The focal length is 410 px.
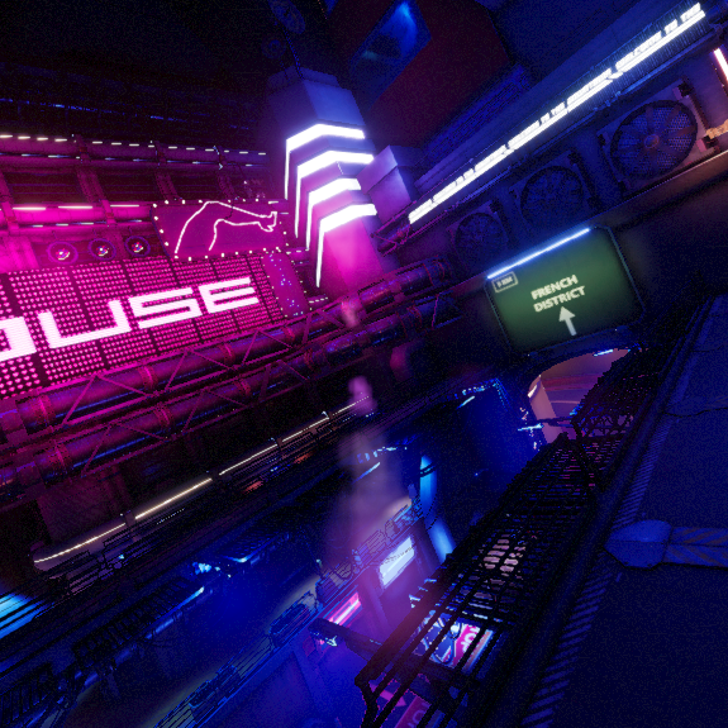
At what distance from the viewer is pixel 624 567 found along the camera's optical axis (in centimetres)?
531

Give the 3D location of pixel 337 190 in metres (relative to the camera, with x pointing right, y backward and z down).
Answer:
(-2.28, -33.83, -14.84)

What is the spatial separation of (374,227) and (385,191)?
299 centimetres

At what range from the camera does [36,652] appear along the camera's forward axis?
10.5m

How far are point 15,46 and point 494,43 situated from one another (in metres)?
58.4

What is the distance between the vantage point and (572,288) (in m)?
23.1

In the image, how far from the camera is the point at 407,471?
3415cm

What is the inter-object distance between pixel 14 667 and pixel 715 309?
84.6 feet

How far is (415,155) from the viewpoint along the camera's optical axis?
32764 millimetres

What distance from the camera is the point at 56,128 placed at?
102 ft

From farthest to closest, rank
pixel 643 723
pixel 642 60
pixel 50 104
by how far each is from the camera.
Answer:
pixel 50 104
pixel 642 60
pixel 643 723

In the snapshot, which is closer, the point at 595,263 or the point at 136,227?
the point at 595,263

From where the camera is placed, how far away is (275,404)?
31.2 meters

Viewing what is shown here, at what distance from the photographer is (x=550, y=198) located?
24.8 meters

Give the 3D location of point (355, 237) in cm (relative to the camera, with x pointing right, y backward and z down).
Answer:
(-76, -3342, -1066)

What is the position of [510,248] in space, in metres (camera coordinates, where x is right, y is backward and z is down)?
(10.02, -27.65, -7.95)

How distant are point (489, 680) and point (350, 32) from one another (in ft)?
161

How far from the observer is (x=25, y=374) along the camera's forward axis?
66.7 feet

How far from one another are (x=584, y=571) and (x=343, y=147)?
36.2 meters

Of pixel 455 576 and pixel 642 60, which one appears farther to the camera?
pixel 642 60

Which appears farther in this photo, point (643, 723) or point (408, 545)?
point (408, 545)

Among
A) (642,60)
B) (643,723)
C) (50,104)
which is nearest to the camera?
(643,723)

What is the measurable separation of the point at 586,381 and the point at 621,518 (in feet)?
208
